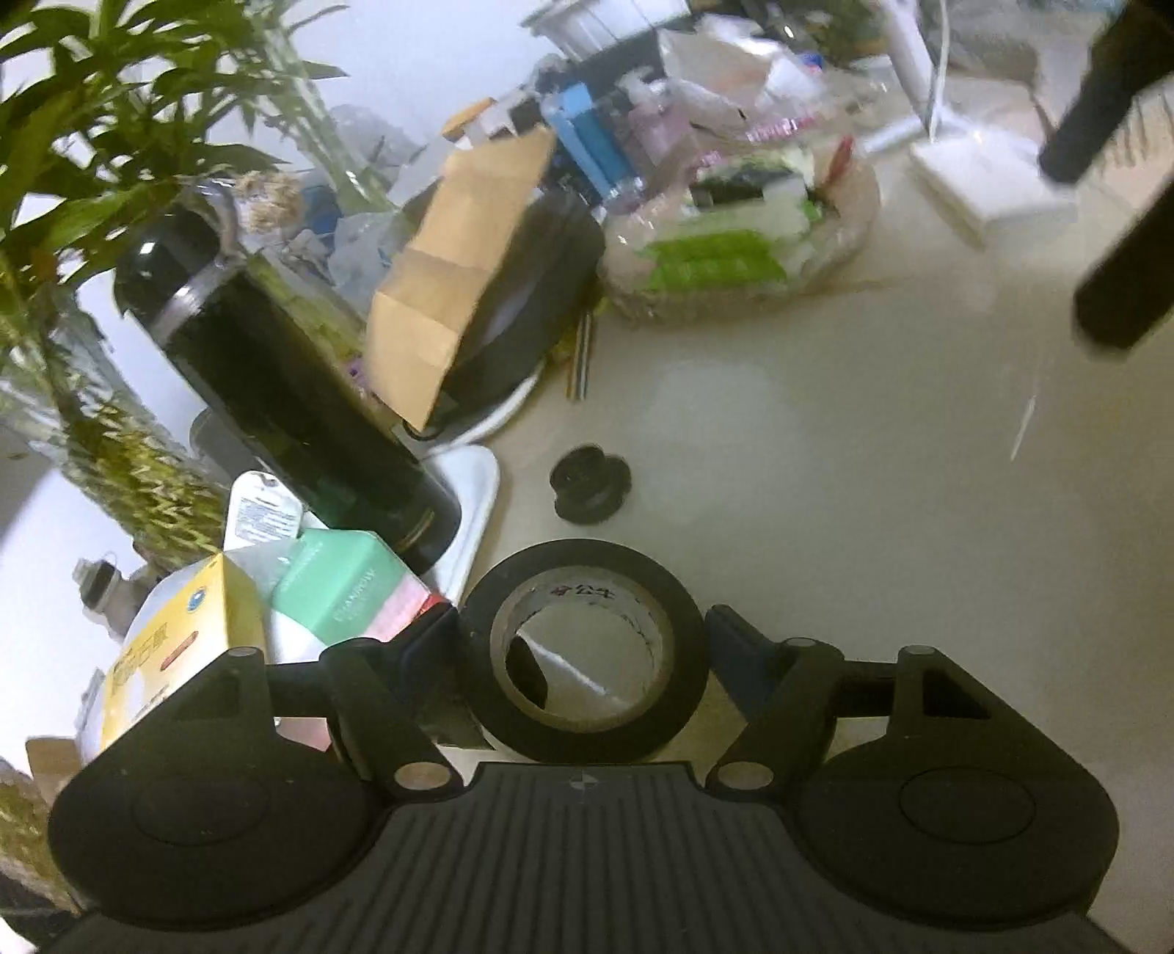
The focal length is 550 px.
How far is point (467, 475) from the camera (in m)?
0.328
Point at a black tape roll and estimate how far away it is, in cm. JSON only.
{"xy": [585, 571], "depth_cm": 15.6}
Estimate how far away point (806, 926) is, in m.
0.035
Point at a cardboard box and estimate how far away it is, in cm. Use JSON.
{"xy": [218, 607], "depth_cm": 19.8}
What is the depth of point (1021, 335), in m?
0.184
